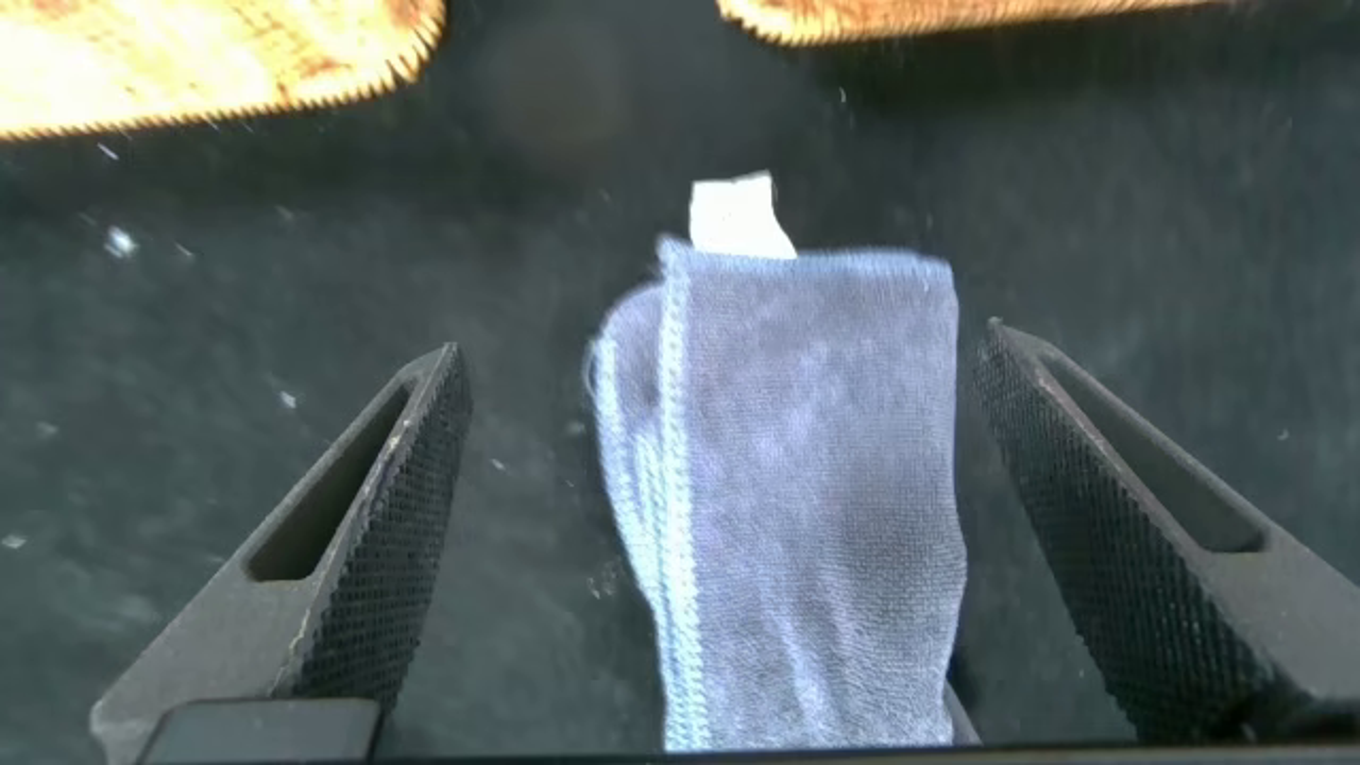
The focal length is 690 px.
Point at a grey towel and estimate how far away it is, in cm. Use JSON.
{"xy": [776, 360], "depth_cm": 16.9}
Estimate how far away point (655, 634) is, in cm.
19.8
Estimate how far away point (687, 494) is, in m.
0.165
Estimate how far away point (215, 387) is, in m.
0.179
